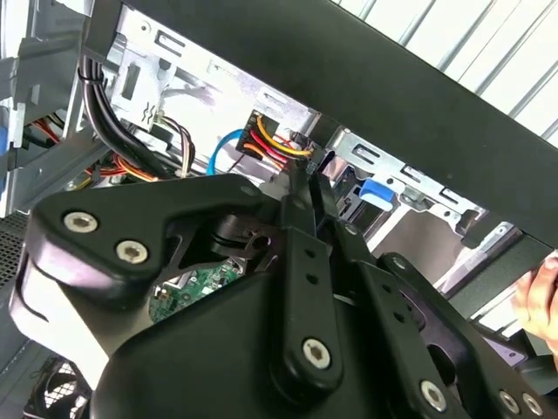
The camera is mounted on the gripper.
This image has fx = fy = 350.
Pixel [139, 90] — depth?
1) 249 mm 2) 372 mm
1
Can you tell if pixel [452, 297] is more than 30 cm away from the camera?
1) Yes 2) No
2
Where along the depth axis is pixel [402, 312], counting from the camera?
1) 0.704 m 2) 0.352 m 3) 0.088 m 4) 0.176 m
3
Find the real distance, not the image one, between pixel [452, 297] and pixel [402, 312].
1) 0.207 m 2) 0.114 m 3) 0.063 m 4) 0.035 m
2
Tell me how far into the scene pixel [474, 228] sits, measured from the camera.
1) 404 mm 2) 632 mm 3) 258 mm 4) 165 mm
4
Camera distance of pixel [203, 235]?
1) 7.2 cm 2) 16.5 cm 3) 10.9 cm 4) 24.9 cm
3
